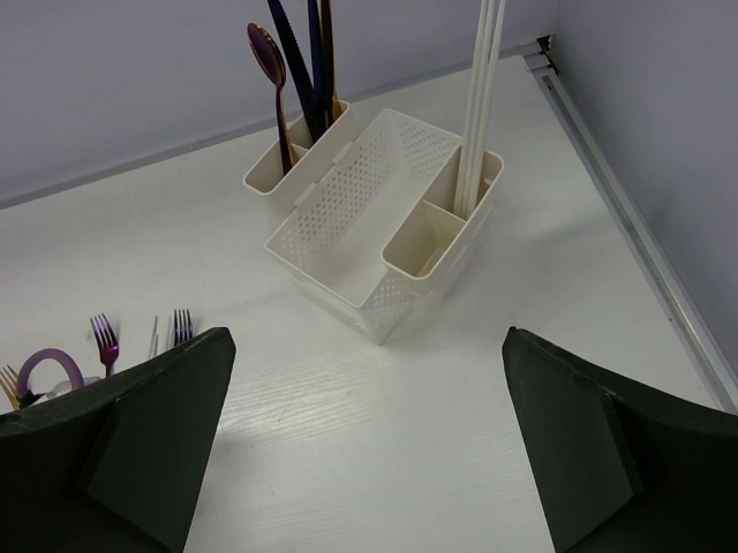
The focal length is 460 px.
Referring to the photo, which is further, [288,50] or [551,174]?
[551,174]

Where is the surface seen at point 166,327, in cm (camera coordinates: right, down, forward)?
(-23.2, 6.2, 52.9)

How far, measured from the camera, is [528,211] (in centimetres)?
50.2

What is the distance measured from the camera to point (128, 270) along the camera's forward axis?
581 mm

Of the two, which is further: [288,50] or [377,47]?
[377,47]

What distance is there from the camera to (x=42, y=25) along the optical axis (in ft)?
1.671

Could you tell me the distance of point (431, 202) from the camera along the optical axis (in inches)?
14.99

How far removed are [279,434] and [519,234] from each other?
32.5 centimetres

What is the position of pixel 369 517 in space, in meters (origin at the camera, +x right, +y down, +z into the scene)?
(0.004, 0.214, 0.397)

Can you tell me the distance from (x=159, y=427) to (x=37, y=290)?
24.88 inches

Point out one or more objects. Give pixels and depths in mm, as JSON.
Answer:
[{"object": "white organizer", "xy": [341, 277], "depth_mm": 508}, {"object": "purple spoon", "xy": [268, 58], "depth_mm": 401}]

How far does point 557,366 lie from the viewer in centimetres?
10.6

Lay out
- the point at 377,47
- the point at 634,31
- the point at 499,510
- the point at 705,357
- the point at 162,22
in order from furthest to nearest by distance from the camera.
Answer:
the point at 377,47 > the point at 162,22 > the point at 634,31 > the point at 705,357 > the point at 499,510

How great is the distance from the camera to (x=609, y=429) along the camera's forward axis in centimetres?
8.2

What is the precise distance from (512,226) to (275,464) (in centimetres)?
34.8

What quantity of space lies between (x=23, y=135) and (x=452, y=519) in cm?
72.2

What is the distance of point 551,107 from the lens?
0.560 m

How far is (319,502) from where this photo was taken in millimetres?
410
